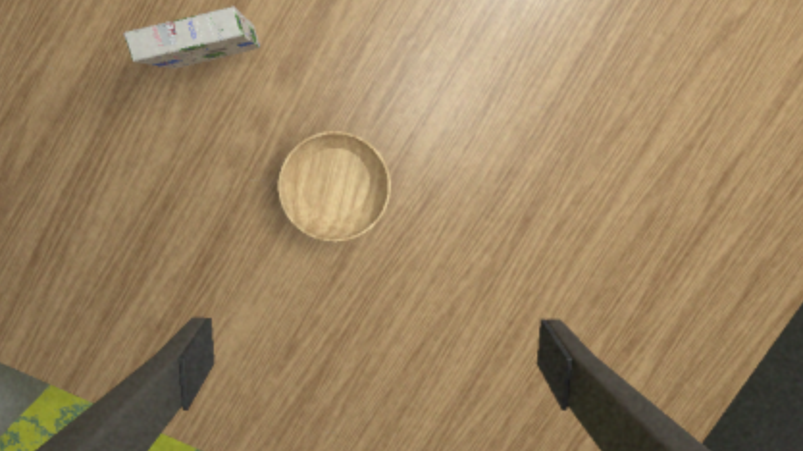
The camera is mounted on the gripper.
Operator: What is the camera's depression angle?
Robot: approx. 74 degrees
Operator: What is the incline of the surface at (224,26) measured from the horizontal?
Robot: approx. 1 degree
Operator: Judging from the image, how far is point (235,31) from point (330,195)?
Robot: approx. 0.155 m
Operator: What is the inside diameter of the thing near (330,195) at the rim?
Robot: approx. 0.083 m
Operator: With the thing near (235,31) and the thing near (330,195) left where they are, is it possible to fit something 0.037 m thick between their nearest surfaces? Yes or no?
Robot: yes
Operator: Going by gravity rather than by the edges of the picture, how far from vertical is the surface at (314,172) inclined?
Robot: approx. 89 degrees
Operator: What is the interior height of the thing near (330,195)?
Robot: approx. 0.022 m
